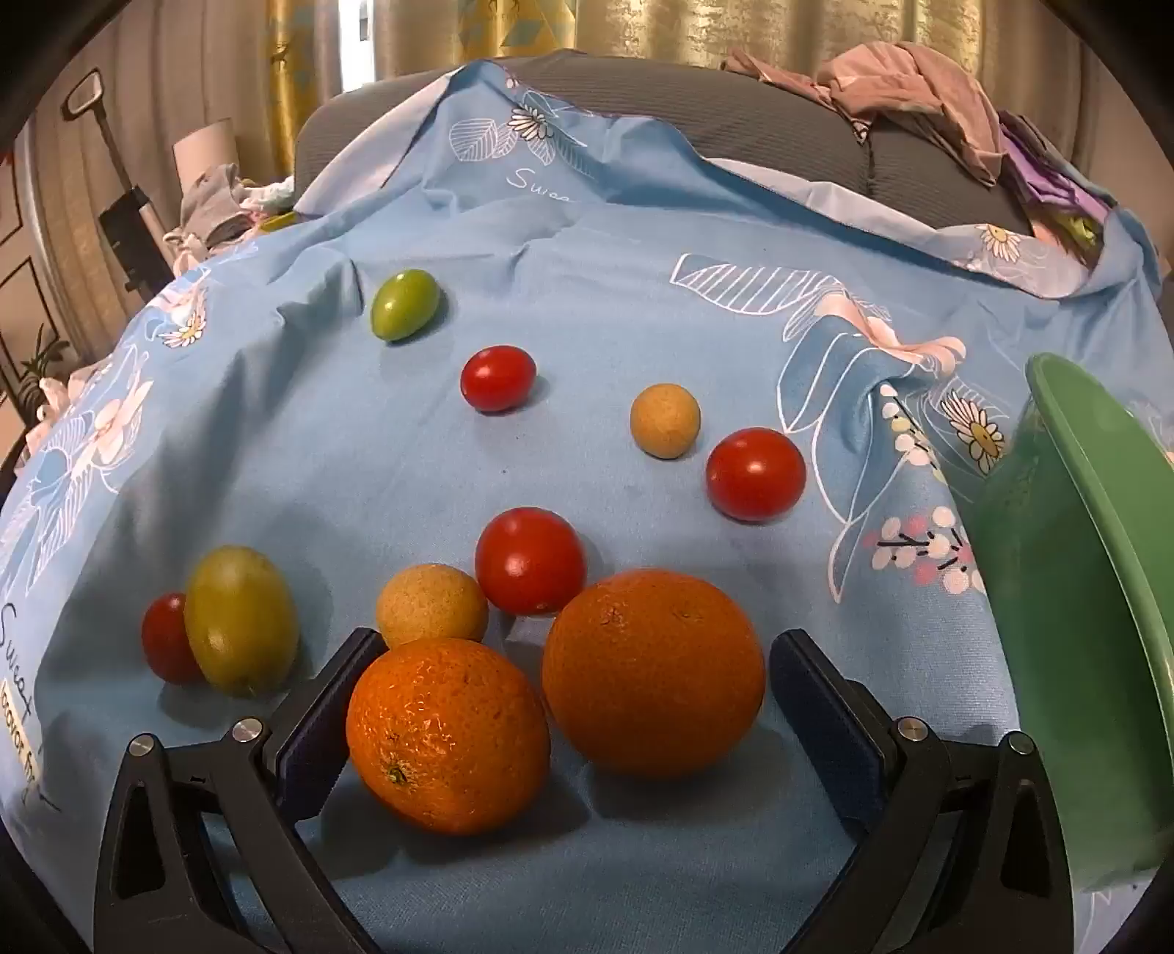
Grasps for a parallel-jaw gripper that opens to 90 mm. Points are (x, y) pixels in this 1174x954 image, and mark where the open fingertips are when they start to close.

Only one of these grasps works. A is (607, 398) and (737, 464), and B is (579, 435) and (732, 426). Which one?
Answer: B

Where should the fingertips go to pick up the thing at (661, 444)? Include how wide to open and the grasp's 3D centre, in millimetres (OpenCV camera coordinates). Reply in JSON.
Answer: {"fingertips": [[580, 451], [734, 424]], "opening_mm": 61, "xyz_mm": [28, -24, 158]}

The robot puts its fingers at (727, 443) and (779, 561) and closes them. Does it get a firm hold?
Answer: Yes

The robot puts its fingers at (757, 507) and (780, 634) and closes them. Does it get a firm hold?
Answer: No

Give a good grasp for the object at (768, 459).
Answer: [[670, 495], [818, 494]]

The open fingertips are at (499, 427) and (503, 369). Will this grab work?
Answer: Yes

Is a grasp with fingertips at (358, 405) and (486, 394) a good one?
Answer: No

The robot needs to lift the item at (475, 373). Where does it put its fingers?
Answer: [[429, 404], [574, 386]]

